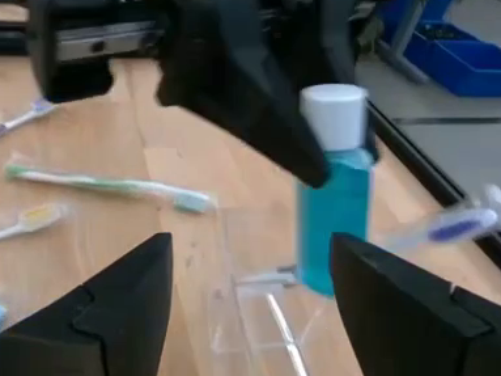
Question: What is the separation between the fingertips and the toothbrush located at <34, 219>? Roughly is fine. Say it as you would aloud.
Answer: twenty-seven centimetres

